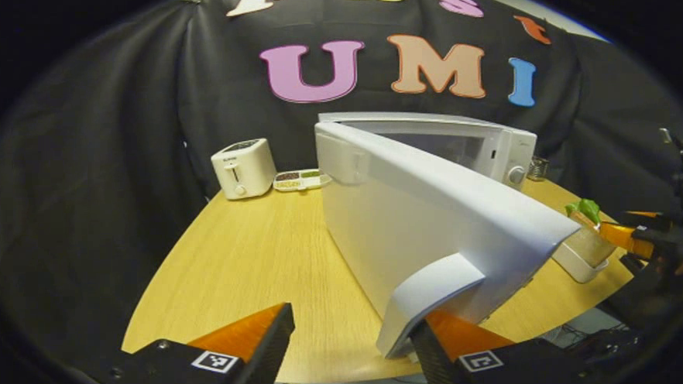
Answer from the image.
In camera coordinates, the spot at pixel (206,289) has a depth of twelve inches.
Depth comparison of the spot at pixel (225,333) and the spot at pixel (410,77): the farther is the spot at pixel (410,77).
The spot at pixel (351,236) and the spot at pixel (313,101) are twenty-three inches apart.
